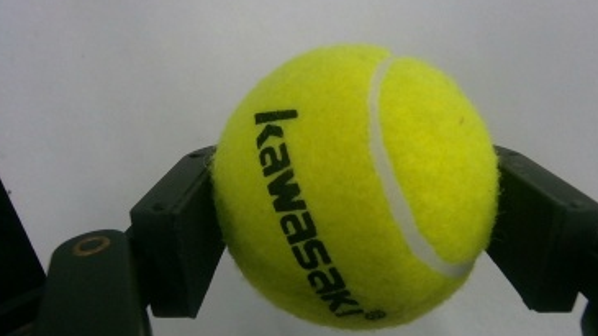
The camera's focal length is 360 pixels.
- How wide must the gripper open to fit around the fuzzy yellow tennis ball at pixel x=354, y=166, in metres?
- 0.063 m.
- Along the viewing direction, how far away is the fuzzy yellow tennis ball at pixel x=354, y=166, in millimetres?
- 67 mm.
